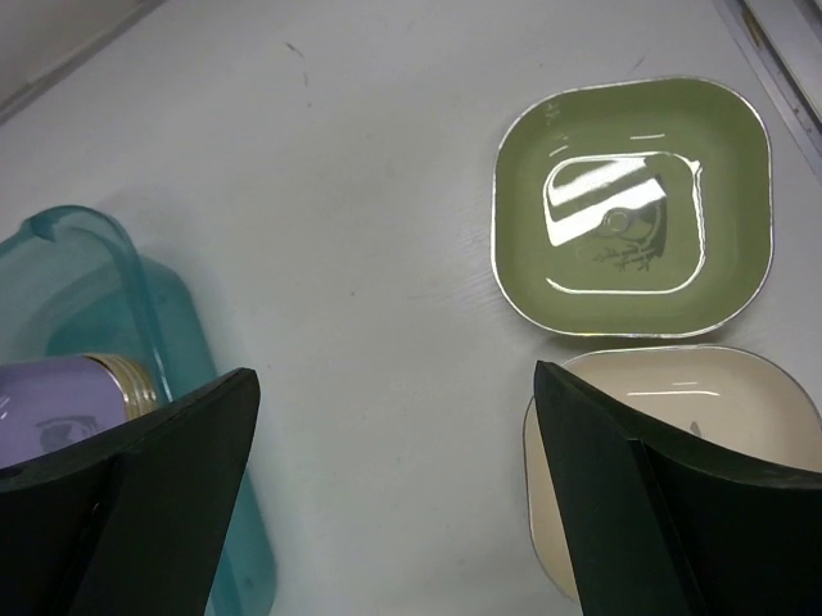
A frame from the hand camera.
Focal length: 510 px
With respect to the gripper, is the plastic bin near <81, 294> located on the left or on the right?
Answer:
Left, no doubt.
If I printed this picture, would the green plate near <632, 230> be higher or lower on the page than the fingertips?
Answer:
In the picture, the green plate near <632, 230> appears higher than the fingertips.
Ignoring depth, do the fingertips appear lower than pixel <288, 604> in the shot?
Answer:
No.
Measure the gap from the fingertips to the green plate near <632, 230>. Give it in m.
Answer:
Approximately 0.22 meters.
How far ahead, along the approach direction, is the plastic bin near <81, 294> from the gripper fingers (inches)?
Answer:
It's 8 inches.
